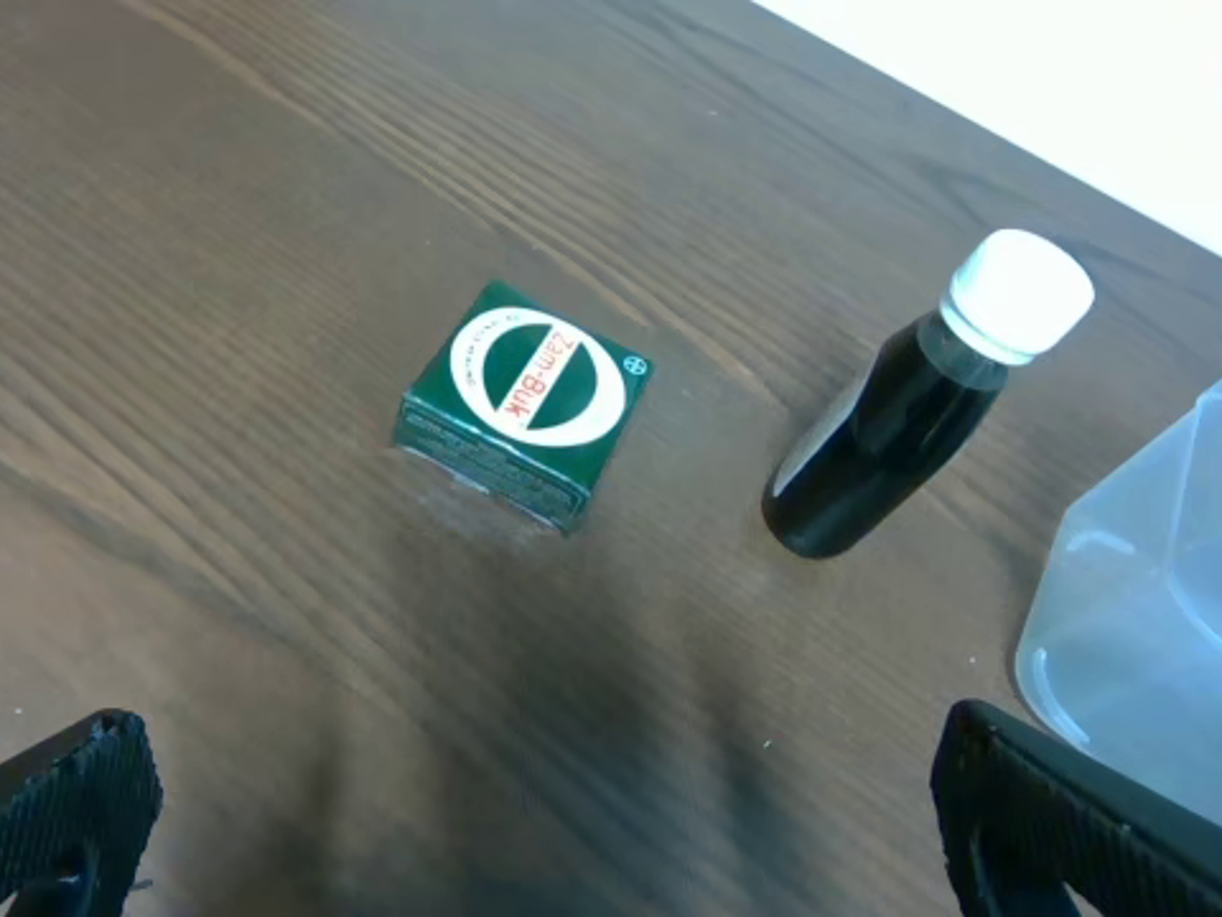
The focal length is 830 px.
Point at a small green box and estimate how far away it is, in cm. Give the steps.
Location: (523, 396)
Edge pixels: (436, 357), (612, 448)
Size in pixels = √((612 - 436)² + (448 - 357)²) = 198 px
Actual size ≈ 6.0 cm
Depth = focal length · actual size / size in pixels = 830 · 6.0 / 198 = 25.2 cm
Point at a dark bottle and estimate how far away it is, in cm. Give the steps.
Location: (894, 424)
Edge pixels: (785, 544), (1058, 249)
Size in pixels = √((1058 - 785)² + (544 - 249)²) = 402 px
Actual size ≈ 11.6 cm
Depth = focal length · actual size / size in pixels = 830 · 11.6 / 402 = 24.0 cm
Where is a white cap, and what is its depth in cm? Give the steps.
Location: (1019, 294)
Edge pixels: (973, 346), (1059, 248)
Size in pixels = √((1059 - 973)² + (346 - 248)²) = 130 px
Actual size ≈ 3.3 cm
Depth = focal length · actual size / size in pixels = 830 · 3.3 / 130 = 21.1 cm
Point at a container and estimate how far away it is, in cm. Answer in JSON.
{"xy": [1177, 632], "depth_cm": 21.8}
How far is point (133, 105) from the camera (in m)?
0.324
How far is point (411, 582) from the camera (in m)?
0.234
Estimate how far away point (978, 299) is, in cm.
20.5
